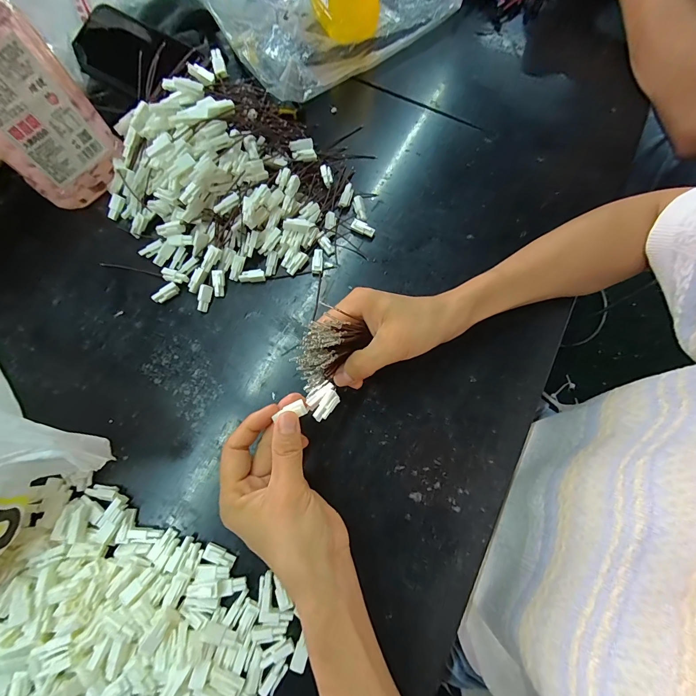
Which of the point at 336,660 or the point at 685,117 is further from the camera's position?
the point at 685,117

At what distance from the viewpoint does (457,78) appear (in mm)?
423

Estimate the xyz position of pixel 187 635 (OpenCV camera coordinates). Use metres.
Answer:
(-0.116, 0.207, 0.243)

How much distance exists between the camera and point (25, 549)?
0.26 metres

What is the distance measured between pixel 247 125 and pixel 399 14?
312 mm

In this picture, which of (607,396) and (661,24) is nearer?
(607,396)

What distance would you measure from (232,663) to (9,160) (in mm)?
453

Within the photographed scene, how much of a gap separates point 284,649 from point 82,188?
0.46m

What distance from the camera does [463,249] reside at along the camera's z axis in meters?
0.35

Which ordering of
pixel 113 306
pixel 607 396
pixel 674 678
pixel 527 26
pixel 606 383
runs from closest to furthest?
1. pixel 674 678
2. pixel 607 396
3. pixel 113 306
4. pixel 527 26
5. pixel 606 383

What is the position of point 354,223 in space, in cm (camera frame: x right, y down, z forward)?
(0.7, -12.9, 35.0)

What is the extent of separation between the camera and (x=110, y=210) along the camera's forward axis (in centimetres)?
35.2

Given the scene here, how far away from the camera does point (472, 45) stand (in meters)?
0.44

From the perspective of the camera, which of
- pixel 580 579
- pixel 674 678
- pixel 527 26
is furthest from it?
pixel 527 26

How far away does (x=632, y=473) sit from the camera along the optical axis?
0.22 m

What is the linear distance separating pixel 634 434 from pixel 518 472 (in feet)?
0.36

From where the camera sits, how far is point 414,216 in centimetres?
36.2

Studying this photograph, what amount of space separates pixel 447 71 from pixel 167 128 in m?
0.34

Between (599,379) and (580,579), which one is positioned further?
(599,379)

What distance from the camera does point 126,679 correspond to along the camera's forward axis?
23.5 centimetres

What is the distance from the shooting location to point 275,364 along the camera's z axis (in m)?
0.32

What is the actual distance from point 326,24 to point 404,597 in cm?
63.0

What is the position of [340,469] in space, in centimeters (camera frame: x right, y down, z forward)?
(-0.6, 10.4, 28.9)
